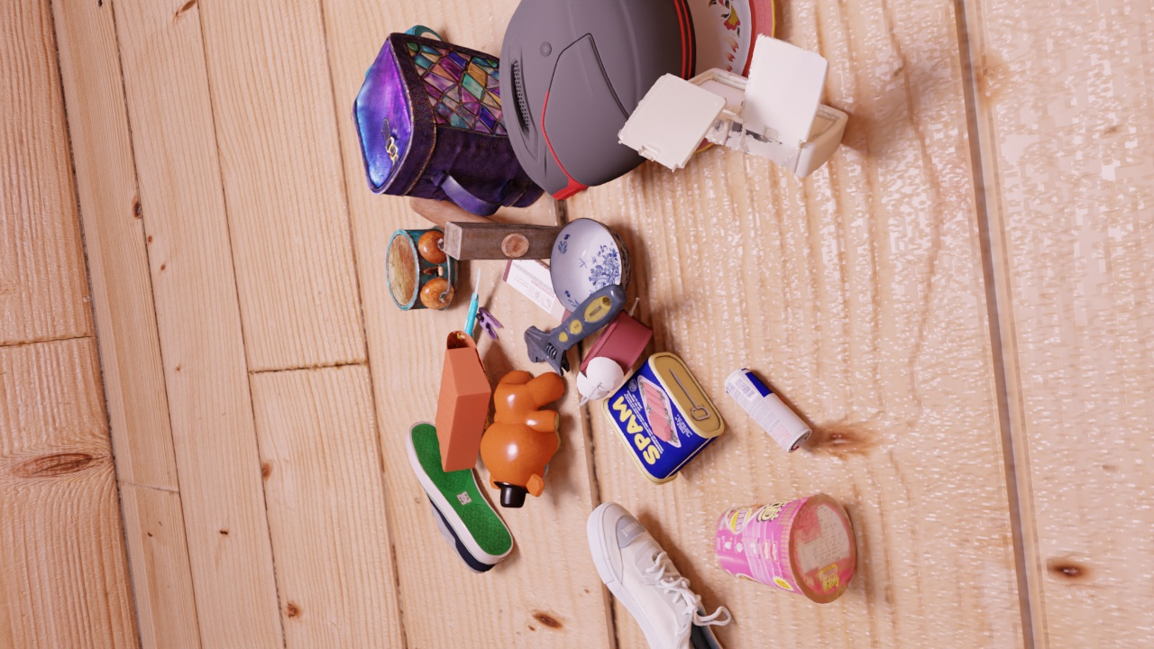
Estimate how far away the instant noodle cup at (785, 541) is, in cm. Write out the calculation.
Edges: (714, 547), (857, 547)
Real span ≈ 13.7 cm
Apparent span = 857 - 714 = 143 px
Focal length ≈ 830 px
Distance = focal length · real span / apparent span = 830 · 13.7 / 143 = 79.5 cm
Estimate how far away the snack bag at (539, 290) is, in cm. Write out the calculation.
Edges: (505, 267), (568, 313)
Real span ≈ 9.7 cm
Apparent span = √((568 - 505)² + (313 - 267)²) = 78 px
Distance = focal length · real span / apparent span = 830 · 9.7 / 78 = 103.2 cm
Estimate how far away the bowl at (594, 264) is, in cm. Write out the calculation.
Edges: (573, 220), (573, 310)
Real span ≈ 10.4 cm
Apparent span = 310 - 220 = 90 px
Distance = focal length · real span / apparent span = 830 · 10.4 / 90 = 95.9 cm
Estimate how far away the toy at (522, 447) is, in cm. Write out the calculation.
Edges: (545, 372), (509, 508)
Real span ≈ 17.7 cm
Apparent span = √((545 - 509)² + (508 - 372)²) = 141 px
Distance = focal length · real span / apparent span = 830 · 17.7 / 141 = 104.2 cm
